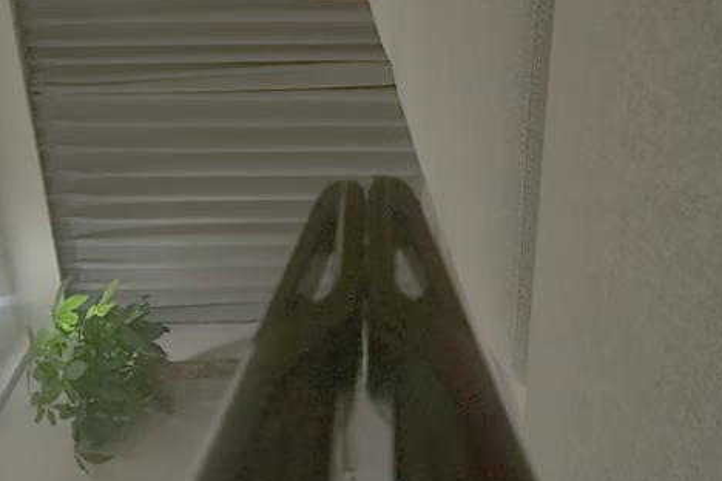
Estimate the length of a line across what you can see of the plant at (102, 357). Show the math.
Actual span: about 74.4 cm
Opposite edges: (34, 412), (153, 317)
Span in the image = sqrt((153 - 34)^2 + (412 - 317)^2) = 152 px
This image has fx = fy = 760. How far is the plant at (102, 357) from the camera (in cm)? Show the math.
Distance from the camera = focal length * actual span / span in the image = 760 * 74.4 / 152 = 372.0 cm
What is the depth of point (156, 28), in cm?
379.0
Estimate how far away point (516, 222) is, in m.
0.681
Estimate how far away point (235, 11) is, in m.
3.773
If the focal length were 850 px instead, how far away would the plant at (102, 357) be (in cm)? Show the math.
Distance from the camera = focal length * actual span / span in the image = 850 * 74.4 / 152 = 416.1 cm
